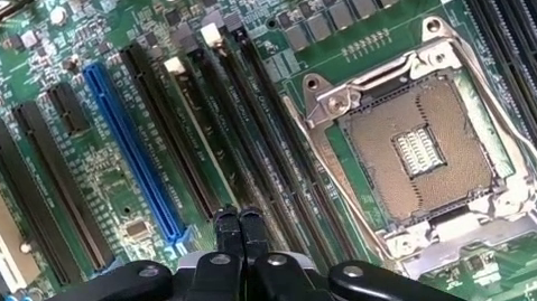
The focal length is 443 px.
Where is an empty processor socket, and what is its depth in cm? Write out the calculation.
Location: (413, 147)
Edges: (372, 68), (481, 239)
Size in pixels = sqrt((481 - 372)**2 + (239 - 68)**2) = 203 px
Real size ~ 8.5 cm
Depth = focal length * real size / size in pixels = 443 * 8.5 / 203 = 18.5 cm
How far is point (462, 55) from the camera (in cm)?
18.4
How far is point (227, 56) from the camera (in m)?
0.197
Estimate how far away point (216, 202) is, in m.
0.207
